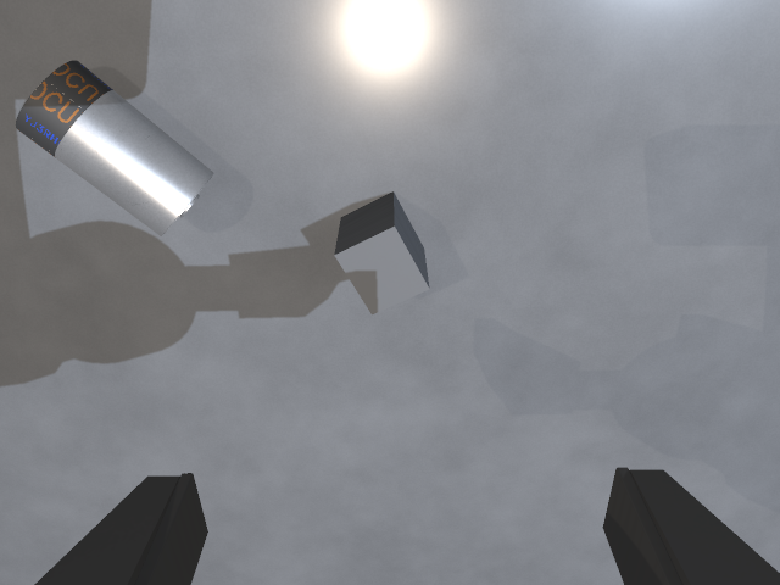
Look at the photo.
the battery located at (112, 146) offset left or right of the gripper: left 102 millimetres
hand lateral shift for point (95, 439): left 164 millimetres
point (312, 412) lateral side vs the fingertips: left
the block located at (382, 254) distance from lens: 220 millimetres
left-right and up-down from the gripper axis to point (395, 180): left 1 millimetre and up 16 millimetres
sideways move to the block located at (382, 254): left 7 millimetres
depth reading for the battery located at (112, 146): 206 millimetres
